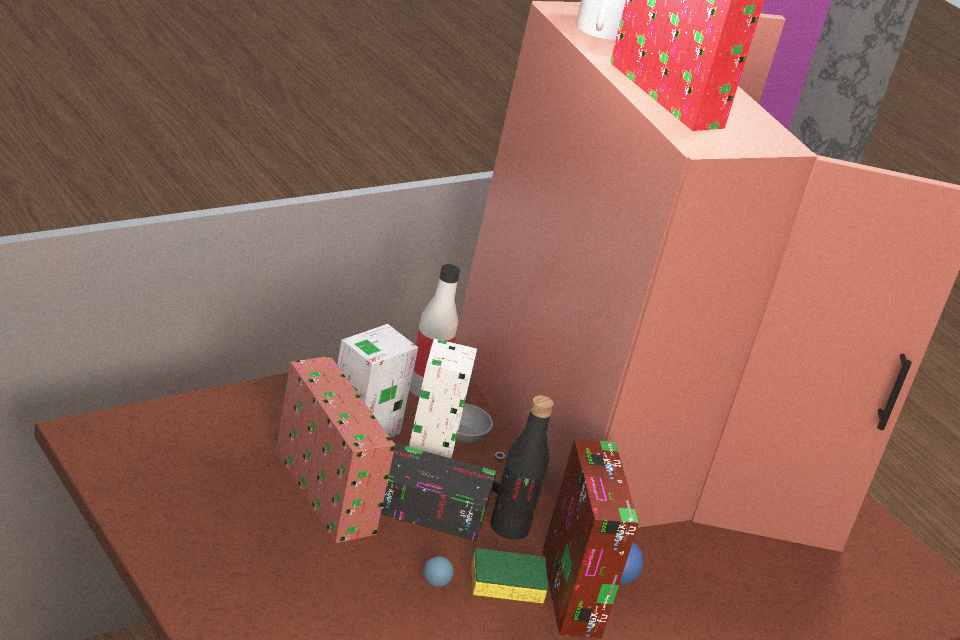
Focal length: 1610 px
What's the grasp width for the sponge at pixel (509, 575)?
0.07 m or so.
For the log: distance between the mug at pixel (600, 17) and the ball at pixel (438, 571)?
About 0.82 m.
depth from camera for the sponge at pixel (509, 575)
It's about 2.25 m away.
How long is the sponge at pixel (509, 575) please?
Somewhere around 0.11 m.
